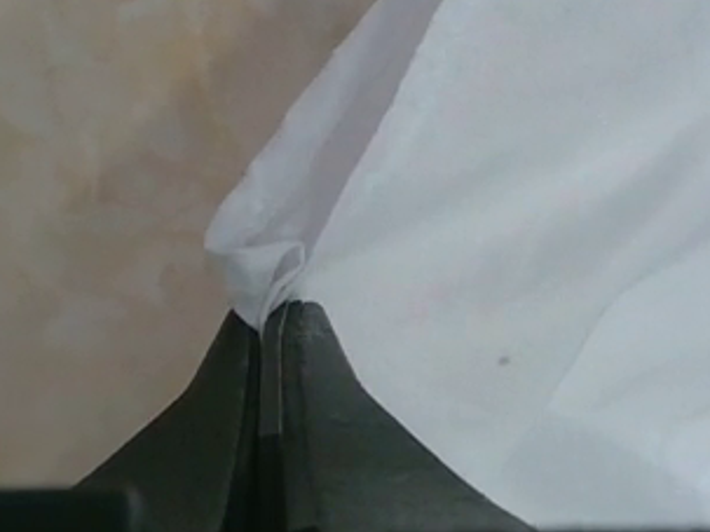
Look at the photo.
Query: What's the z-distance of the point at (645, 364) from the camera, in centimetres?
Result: 22.4 cm.
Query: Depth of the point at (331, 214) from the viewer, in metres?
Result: 0.163 m.
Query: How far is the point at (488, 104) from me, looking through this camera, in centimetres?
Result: 18.3 cm.
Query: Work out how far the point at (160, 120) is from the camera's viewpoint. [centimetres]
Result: 23.7 cm.
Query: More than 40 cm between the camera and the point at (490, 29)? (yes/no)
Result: No.
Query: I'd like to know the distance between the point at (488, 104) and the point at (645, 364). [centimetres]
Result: 7.5 cm.
